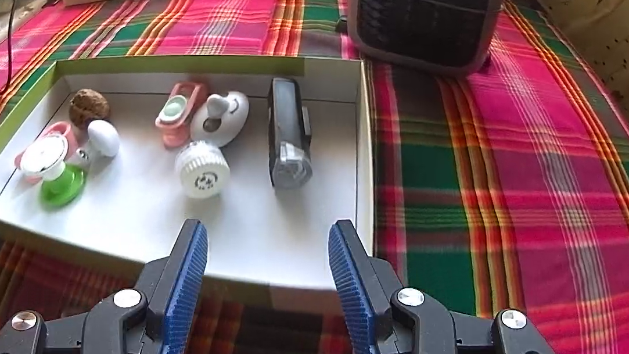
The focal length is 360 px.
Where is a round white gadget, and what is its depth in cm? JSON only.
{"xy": [201, 165], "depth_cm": 17.7}
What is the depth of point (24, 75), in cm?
31.3
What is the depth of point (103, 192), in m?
0.202
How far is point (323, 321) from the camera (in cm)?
14.4
